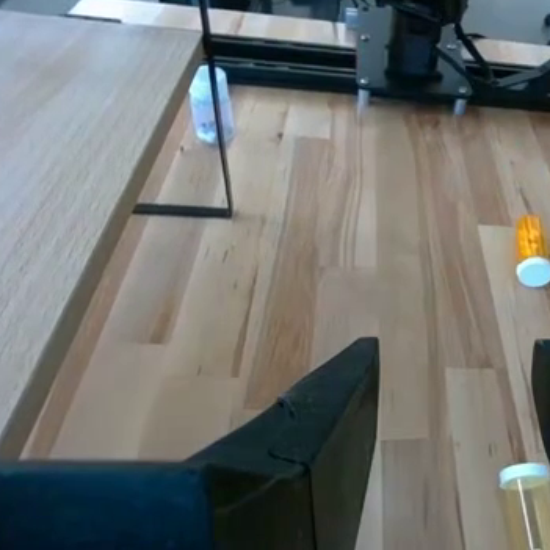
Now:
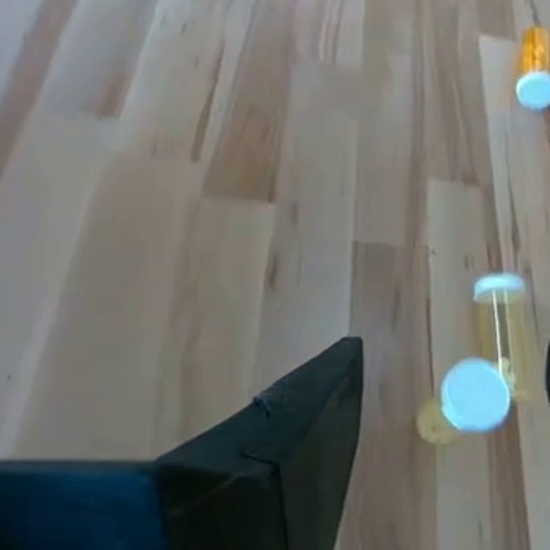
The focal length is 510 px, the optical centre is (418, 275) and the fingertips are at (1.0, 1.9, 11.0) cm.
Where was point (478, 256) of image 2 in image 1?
[500, 441]
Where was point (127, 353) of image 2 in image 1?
out of view
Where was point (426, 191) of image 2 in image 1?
[445, 382]
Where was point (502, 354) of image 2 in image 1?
[534, 547]
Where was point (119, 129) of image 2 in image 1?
[169, 355]
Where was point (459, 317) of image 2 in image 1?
[489, 511]
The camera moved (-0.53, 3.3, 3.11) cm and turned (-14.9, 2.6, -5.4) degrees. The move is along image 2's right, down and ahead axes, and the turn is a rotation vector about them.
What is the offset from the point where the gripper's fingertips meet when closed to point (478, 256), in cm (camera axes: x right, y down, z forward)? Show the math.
In image 1: (500, 441)
Lens distortion: small
Corrected for the turn = (500, 441) rotated by (14.9, -2.6, 5.4) degrees = (464, 308)
Parallax in y = 308 − 256 = 52 px
Pixels from centre = 308 − 275 = 33 px
Depth = (focal length × move down − pixels from centre × move ahead) / parallax = (510 × 3.3 − 33 × 3.11) / 52 = (1683 − 102.63) / 52 = 1580.37 / 52 = 30.4 cm
Right of the camera = (x − centre x) × depth / focal length = (478 − 418) × 30.4 / 510 = 3.6 cm
Down from the camera = (y − centre y) × depth / focal length = (256 − 275) × 30.4 / 510 = -1.1 cm
From the fingertips = (right, down, depth) − fingertips = (3.6, -1.1, 30.4) − (1.0, 1.9, 11.0) = (2.6, -3.0, 19.4) cm
Is that point where the fingertips would close? no
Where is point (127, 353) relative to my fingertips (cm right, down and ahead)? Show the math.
In image 1: out of view, so can't triangulate
Estimated depth ≈ 22.9 cm
Right of the camera = (x − centre x) × depth / focal length = (127 − 418) × 22.9 / 510 = -13.1 cm
Down from the camera = (y − centre y) × depth / focal length = (353 − 275) × 22.9 / 510 = 3.5 cm
From the fingertips = (right, down, depth) − fingertips = (-13.1, 3.5, 22.9) − (1.0, 1.9, 11.0) = (-14.1, 1.6, 11.9) cm
Is that point where the fingertips would close? no
